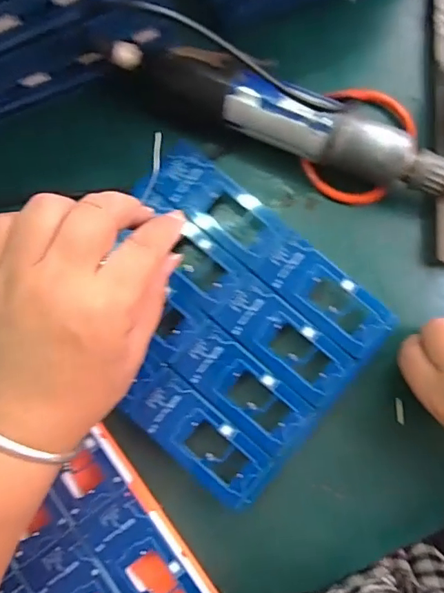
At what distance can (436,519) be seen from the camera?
12.05 inches

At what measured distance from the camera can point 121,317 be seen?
0.715 ft

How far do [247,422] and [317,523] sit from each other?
83 millimetres

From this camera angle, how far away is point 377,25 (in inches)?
14.72

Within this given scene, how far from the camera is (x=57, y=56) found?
1.094 ft

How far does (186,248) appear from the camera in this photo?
350 mm

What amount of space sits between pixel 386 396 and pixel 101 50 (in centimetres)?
29.8

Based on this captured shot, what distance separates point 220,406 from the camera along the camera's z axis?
0.319 metres

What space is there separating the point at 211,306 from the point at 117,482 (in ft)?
0.407

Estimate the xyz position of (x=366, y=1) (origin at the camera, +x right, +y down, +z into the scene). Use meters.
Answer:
(0.110, -0.224, 0.371)

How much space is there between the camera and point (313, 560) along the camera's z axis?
0.322 m

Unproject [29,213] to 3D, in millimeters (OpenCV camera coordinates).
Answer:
(-85, -37, 221)

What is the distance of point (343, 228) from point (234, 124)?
0.343 ft

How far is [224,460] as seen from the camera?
0.315m

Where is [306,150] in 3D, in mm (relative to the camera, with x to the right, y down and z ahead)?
(56, -96, 323)

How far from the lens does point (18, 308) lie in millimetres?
214

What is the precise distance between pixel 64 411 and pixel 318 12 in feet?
1.062

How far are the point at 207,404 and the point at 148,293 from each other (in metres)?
0.110
